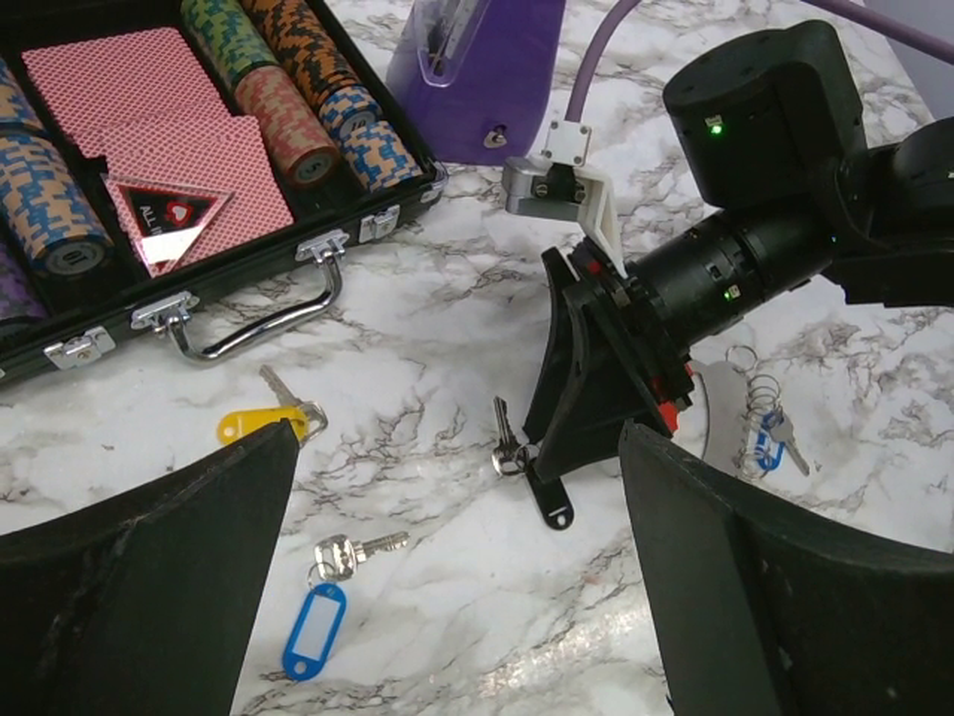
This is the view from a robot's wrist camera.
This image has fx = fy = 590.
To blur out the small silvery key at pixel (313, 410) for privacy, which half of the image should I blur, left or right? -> left
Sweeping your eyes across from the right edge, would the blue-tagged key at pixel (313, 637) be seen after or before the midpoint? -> after
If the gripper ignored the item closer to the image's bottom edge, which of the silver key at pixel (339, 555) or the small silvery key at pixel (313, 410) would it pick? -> the small silvery key
